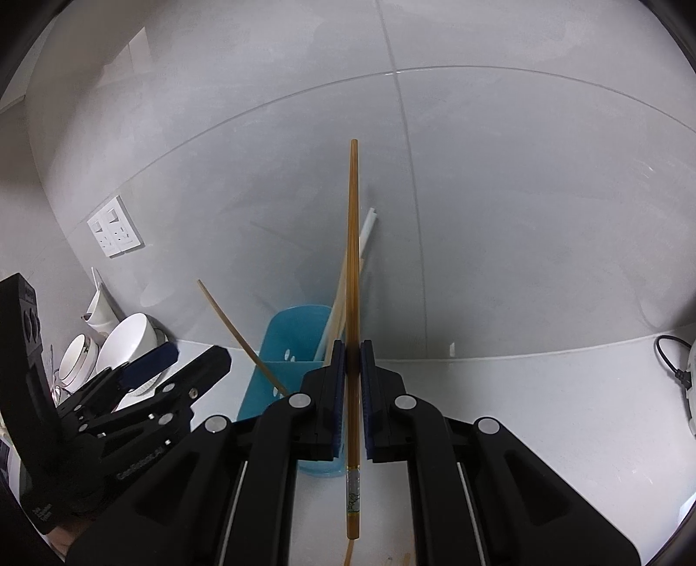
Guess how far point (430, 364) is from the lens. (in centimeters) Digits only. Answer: 34.5
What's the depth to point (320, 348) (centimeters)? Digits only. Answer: 27.8
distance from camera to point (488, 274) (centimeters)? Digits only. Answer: 23.8
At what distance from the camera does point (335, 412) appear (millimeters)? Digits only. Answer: 71
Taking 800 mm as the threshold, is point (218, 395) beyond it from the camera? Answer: no
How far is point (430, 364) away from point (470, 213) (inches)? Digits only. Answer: 8.7
